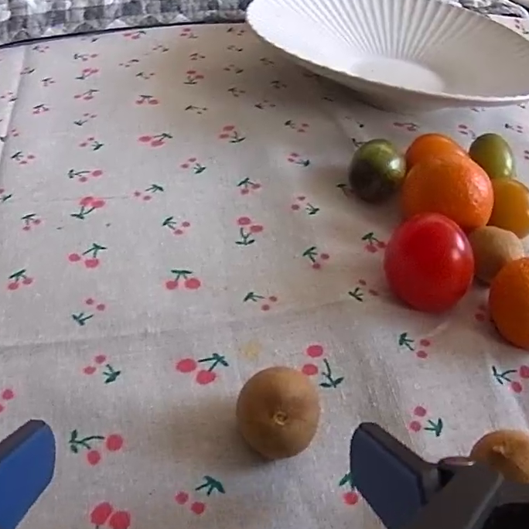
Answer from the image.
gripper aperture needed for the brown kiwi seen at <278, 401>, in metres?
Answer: Looks like 0.025 m.
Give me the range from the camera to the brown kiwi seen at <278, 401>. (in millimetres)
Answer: Looks like 169 mm.
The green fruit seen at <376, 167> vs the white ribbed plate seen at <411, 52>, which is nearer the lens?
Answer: The green fruit is closer to the camera.
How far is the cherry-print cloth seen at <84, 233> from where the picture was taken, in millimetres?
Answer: It's roughly 257 mm from the lens.
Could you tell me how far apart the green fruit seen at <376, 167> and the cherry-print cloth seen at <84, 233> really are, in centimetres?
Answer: The distance is about 13.9 cm.
